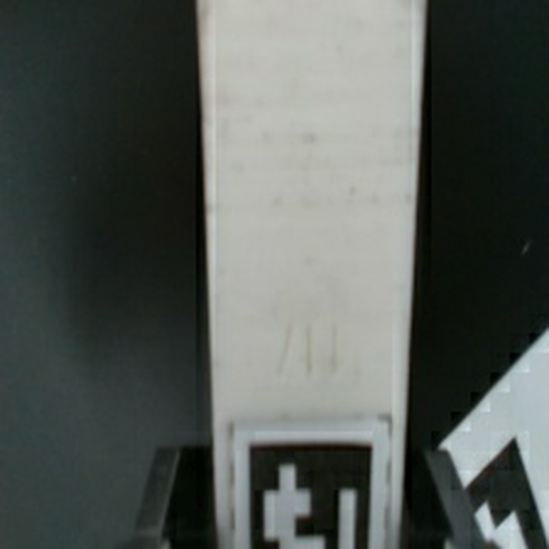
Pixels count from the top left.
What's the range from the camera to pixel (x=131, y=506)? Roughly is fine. 11 cm
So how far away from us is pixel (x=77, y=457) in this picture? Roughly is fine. 11 cm
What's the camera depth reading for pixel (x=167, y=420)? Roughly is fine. 11 cm
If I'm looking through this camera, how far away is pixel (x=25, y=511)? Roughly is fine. 11 cm
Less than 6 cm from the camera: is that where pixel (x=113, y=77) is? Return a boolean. false
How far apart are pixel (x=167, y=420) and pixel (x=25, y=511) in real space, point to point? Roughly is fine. 5 cm
